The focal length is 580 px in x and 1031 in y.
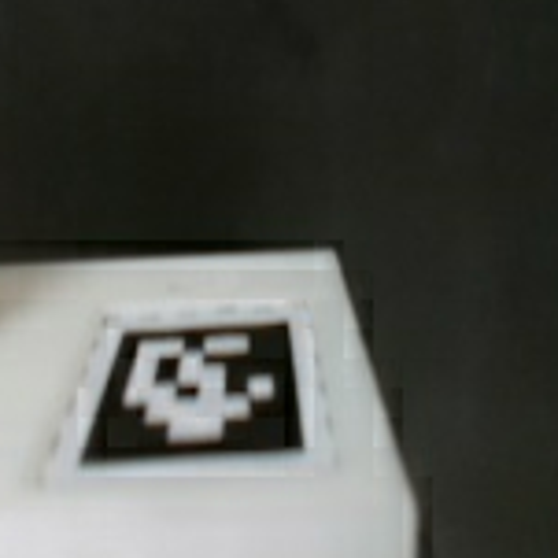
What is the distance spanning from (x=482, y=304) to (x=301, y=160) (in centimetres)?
4.8

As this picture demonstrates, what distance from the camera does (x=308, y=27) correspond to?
0.125 metres

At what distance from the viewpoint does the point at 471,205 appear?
13.6 cm

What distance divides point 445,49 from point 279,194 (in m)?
0.040

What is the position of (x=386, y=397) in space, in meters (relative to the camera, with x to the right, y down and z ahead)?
(0.026, 0.016, 0.144)

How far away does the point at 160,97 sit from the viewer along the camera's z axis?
0.126 metres

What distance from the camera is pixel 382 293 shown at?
0.139 m

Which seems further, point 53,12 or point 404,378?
point 404,378

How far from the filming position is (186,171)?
0.426 feet

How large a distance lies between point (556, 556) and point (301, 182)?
0.293 feet

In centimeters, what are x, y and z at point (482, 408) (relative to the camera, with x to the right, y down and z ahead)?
(5.0, 1.8, 14.6)

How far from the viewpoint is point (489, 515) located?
0.501ft

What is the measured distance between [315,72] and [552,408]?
7.6 centimetres

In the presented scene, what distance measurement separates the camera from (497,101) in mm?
131

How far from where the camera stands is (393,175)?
0.436 ft

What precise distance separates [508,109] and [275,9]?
53mm

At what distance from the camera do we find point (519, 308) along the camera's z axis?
0.142m

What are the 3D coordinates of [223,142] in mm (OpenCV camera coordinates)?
(-12, -17, 129)

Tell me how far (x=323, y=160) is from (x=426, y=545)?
0.065 m
